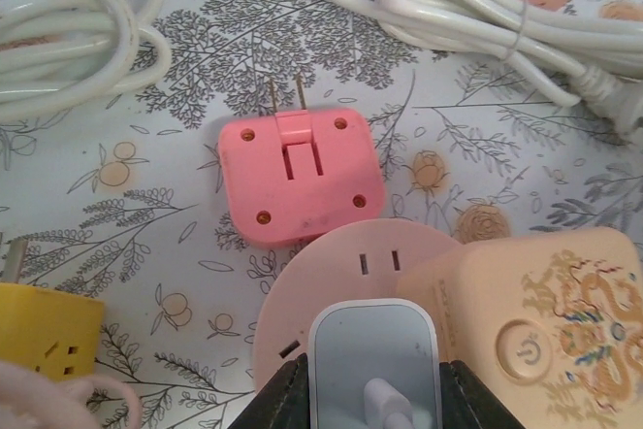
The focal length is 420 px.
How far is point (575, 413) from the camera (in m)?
0.099
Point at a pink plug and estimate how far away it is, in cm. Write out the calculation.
Pixel: (298, 155)
Edge pixels: (226, 181), (372, 140)
Apparent size = sqrt((372 - 226)^2 + (181 - 140)^2) = 152 px
True size ≈ 6.4 cm
Distance = focal length * true size / apparent size = 420 * 6.4 / 152 = 17.7 cm
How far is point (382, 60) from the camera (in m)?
0.216
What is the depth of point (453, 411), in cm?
7.6
